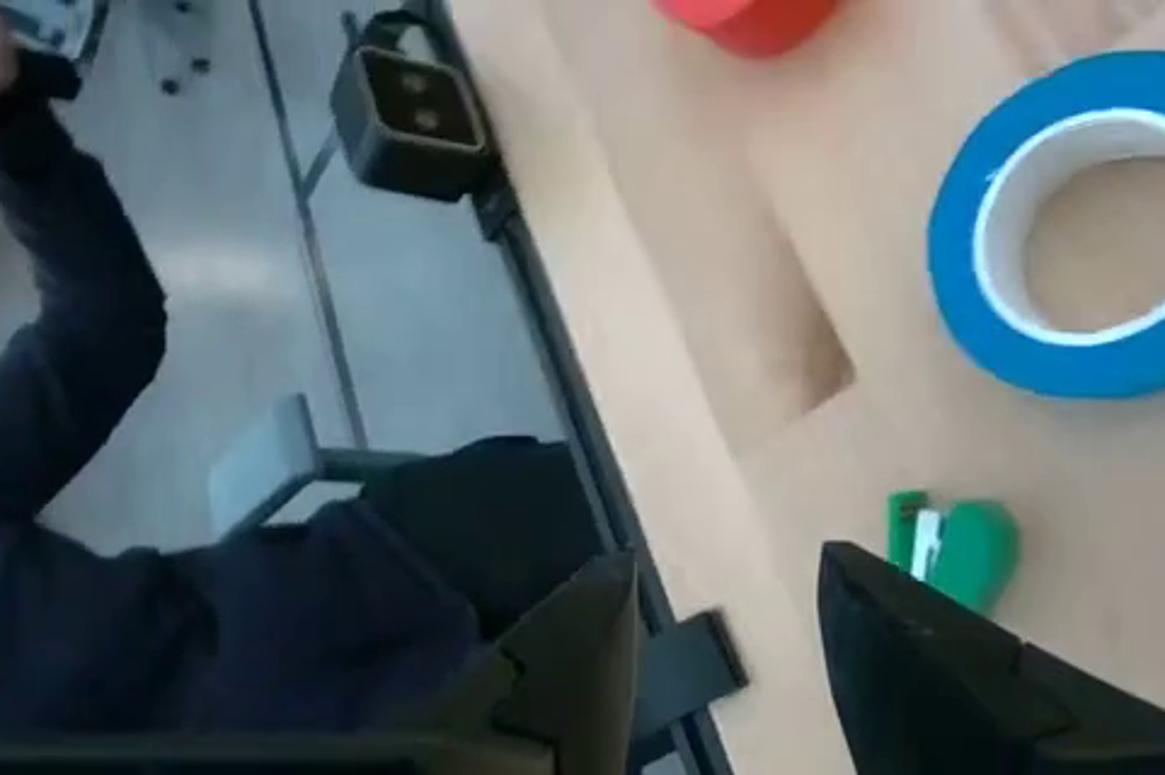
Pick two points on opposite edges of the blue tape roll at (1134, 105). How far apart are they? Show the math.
Real span ≈ 6.1 cm
Edges: (1077, 64), (1158, 388)
Span in pixels = √((1158 - 1077)² + (388 - 64)²) = 334 px
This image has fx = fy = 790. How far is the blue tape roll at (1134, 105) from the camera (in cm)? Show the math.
Depth = focal length × real span / span in pixels = 790 × 6.1 / 334 = 14.4 cm
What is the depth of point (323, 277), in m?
2.260
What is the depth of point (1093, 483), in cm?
16.6
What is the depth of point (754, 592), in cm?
23.0
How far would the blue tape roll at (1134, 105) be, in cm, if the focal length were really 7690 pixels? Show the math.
Depth = focal length × real span / span in pixels = 7690 × 6.1 / 334 = 140.4 cm
